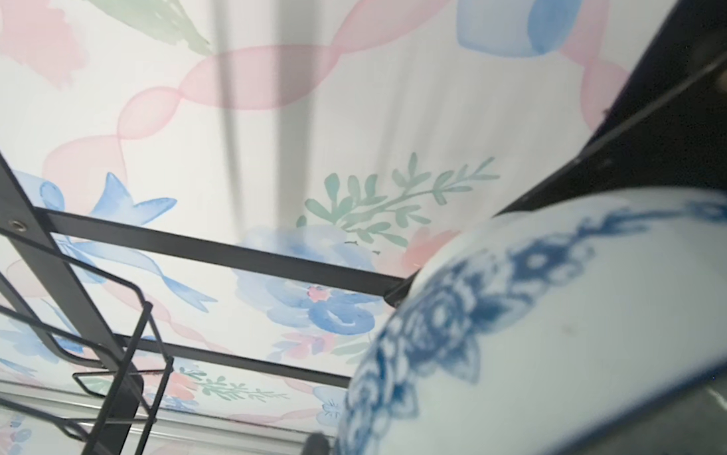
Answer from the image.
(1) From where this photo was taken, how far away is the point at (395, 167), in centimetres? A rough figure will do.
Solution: Around 27 cm
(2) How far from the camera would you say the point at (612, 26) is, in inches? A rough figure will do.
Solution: Around 8 in
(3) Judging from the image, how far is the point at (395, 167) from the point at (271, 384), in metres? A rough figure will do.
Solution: Around 0.38 m
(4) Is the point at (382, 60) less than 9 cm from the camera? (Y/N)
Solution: N
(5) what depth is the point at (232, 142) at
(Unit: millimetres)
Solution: Around 266 mm
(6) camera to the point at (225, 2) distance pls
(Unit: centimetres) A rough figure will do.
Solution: Around 20 cm
